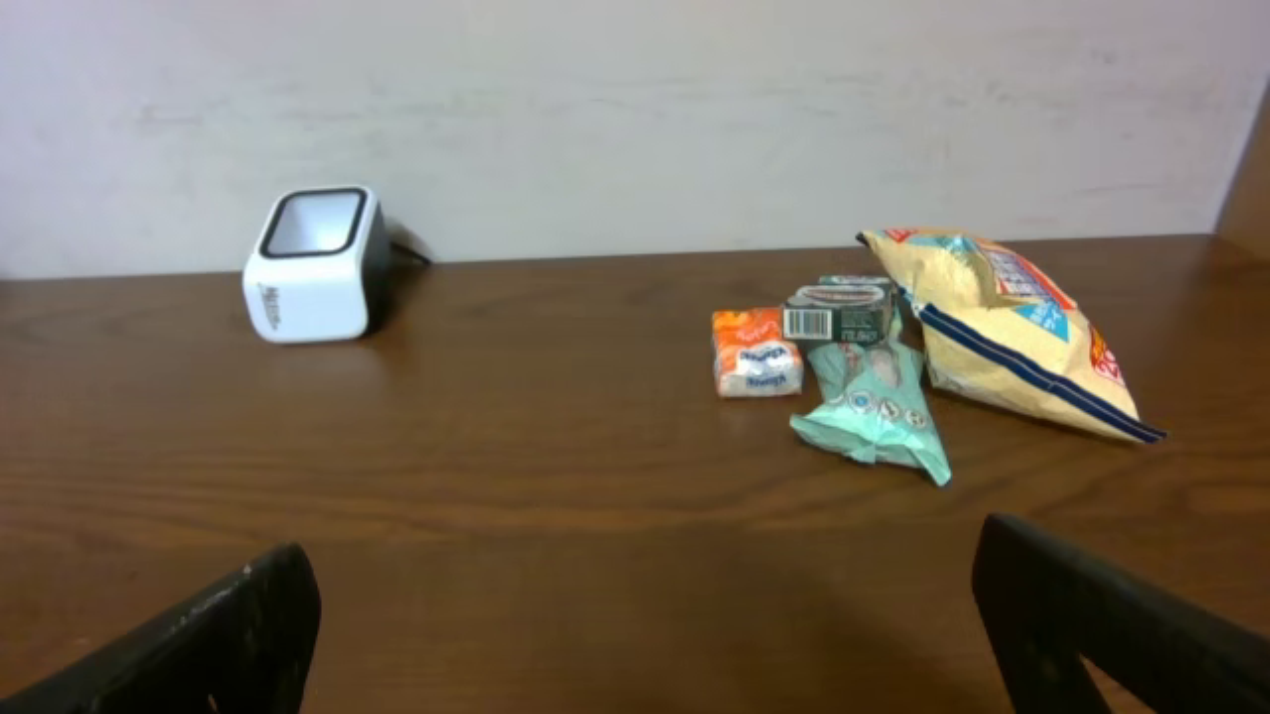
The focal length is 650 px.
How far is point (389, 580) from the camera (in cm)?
30.3
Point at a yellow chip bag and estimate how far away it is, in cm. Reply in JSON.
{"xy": [1020, 356], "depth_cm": 34.8}
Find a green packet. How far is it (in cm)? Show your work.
Location: (870, 425)
Edge pixels: (793, 429), (922, 397)
Size in pixels = √((922 - 793)² + (429 - 397)²) = 133 px
True size ≈ 7.3 cm
Depth = focal length · true size / size in pixels = 650 · 7.3 / 133 = 35.7 cm
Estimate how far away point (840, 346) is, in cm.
39.6
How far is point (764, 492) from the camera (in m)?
0.34
